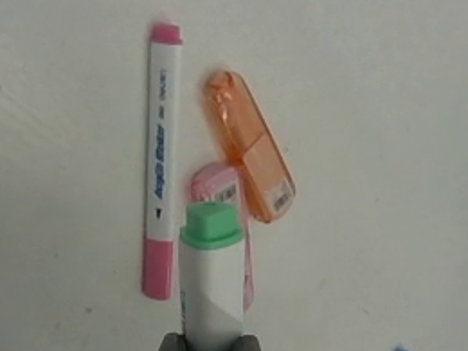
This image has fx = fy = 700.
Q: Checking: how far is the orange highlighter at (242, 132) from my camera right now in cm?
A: 32.6
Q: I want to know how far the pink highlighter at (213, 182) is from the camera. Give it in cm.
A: 32.3
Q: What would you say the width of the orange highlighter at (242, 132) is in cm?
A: 2.5
